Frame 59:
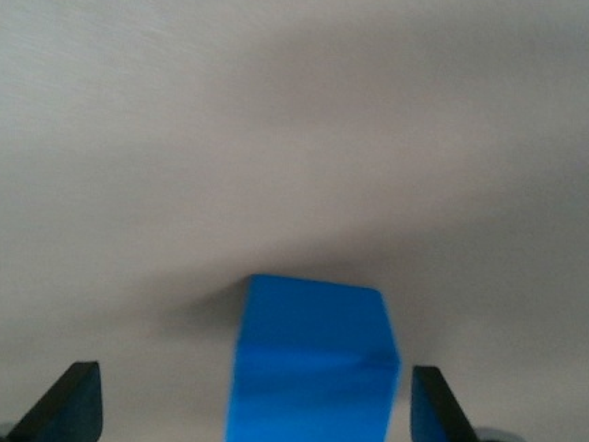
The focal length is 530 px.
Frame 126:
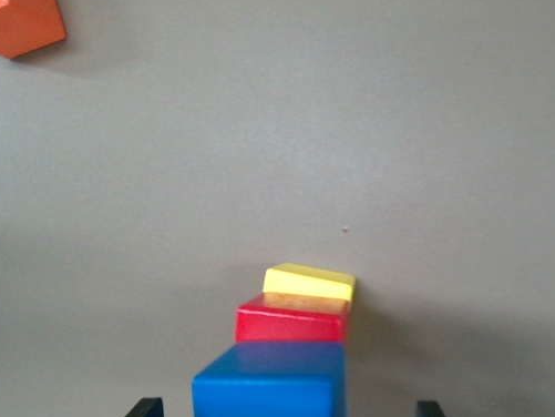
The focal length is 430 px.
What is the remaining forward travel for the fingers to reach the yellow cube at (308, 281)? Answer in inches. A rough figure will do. 3 inches
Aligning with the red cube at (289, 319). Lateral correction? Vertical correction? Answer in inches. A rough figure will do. left by 0 inches; up by 1 inch
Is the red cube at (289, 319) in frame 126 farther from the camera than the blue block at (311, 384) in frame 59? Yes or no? yes
